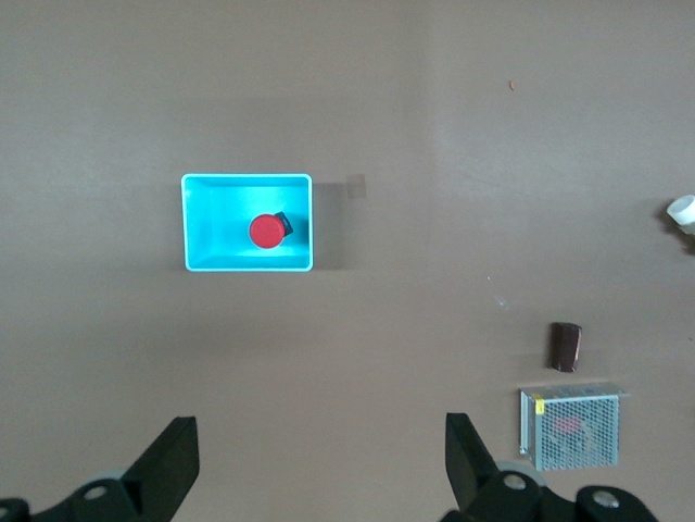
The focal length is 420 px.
Looking at this photo, what's the depth of the surface at 353,25?
506 millimetres
Estimate the camera's range to the surface at 613,211.
542 millimetres
Looking at this photo, what's the depth of the surface at 566,365?
551 millimetres
What's the distance from my viewpoint to the surface at 78,215?
531 millimetres
the surface at 606,262 further than 1000 millimetres from cam
No
Distance, the surface at 78,215 to the surface at 613,211?
687 millimetres
Judging from the image, how far is the surface at 509,75 from the surface at 606,262?
273 millimetres
